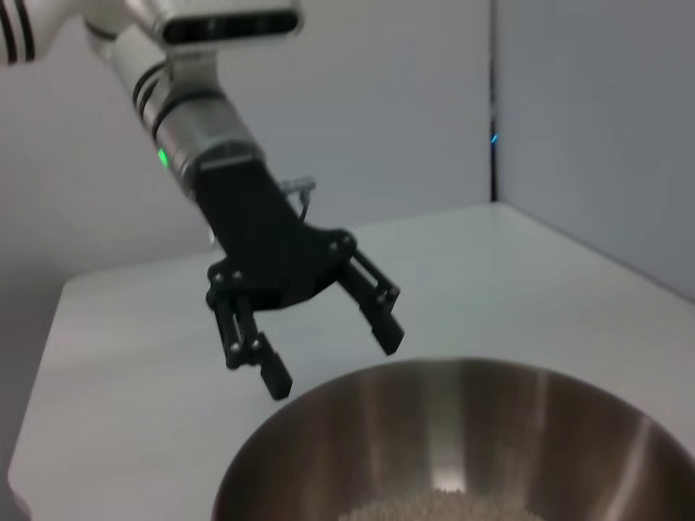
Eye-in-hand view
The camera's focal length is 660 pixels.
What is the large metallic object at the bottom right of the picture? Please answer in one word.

Bowl

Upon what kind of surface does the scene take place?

The scene takes place on a smooth white tabletop.

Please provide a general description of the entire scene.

A robotic arm with a black two-fingered gripper extends from the upper left over a white surface. A shiny metal bowl containing a pale, granular material is in the foreground at the lower right. Plain grey panels form the background.

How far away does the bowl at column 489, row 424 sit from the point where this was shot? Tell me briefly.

39.9 centimeters or so.

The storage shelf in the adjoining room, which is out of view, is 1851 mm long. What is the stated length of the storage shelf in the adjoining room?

The stated length of the storage shelf is 1851 mm.

